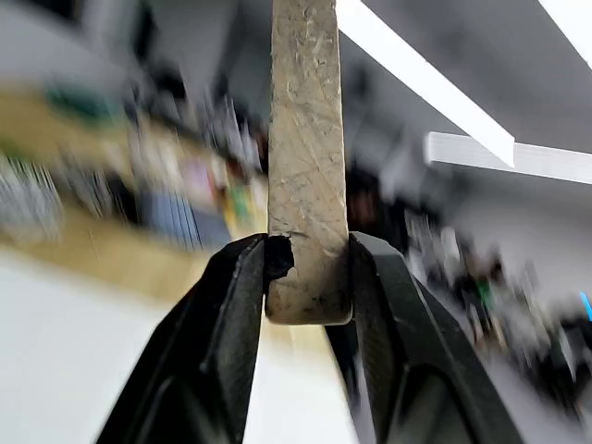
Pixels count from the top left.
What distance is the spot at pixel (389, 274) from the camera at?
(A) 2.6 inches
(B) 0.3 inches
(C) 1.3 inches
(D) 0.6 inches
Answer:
A
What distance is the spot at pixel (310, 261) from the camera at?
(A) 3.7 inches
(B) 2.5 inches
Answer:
A
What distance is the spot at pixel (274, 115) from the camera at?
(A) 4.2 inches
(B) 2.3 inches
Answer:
A
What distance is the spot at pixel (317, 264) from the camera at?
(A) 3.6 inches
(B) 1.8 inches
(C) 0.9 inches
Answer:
A
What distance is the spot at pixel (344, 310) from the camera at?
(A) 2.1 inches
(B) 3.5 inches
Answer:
B
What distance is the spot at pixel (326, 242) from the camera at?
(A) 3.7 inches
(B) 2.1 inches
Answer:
A
